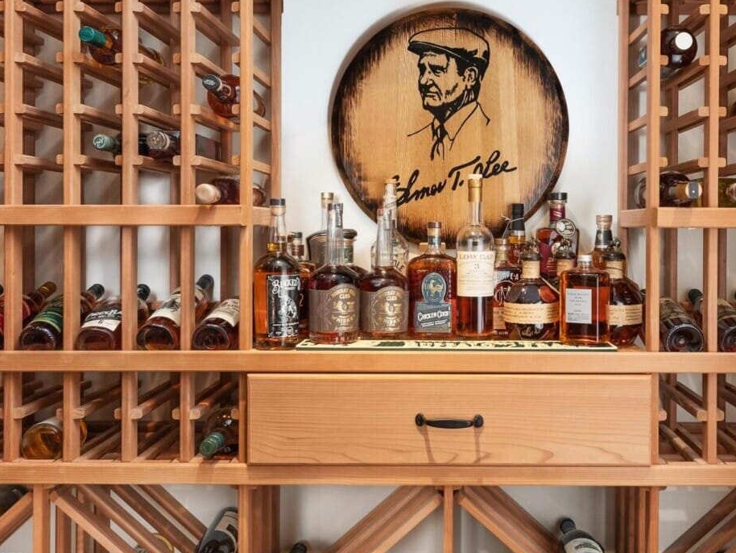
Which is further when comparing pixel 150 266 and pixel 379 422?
pixel 150 266

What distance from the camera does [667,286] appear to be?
4.79 feet

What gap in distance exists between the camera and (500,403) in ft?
3.85

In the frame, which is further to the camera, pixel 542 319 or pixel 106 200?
pixel 106 200

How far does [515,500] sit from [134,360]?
0.99 meters

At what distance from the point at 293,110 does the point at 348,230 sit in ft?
1.24

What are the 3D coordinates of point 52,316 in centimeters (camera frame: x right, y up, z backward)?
(-67, -8, -136)

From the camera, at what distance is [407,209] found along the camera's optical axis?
1.55 metres

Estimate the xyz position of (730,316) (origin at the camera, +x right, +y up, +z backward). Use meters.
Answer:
(0.78, -0.09, -1.20)

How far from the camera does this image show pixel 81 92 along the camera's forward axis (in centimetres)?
148

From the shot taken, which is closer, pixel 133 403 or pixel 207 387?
pixel 133 403

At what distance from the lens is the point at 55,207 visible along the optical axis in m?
1.29

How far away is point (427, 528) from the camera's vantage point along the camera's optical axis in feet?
5.17

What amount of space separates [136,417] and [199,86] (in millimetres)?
854

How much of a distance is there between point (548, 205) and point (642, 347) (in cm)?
43

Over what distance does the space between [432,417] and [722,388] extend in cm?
79

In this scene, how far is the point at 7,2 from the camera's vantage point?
51.0 inches

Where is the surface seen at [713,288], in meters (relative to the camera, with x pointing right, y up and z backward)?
(0.71, -0.02, -1.16)

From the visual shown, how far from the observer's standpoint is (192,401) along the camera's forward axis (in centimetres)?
130

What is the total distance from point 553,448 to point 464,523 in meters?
0.50

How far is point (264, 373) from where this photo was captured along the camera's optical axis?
1.24 m
